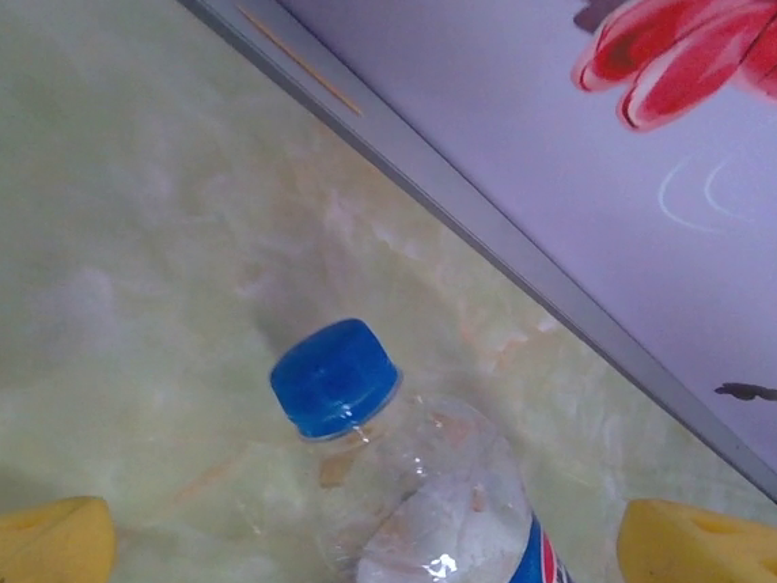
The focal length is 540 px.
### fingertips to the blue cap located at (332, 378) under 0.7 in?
no

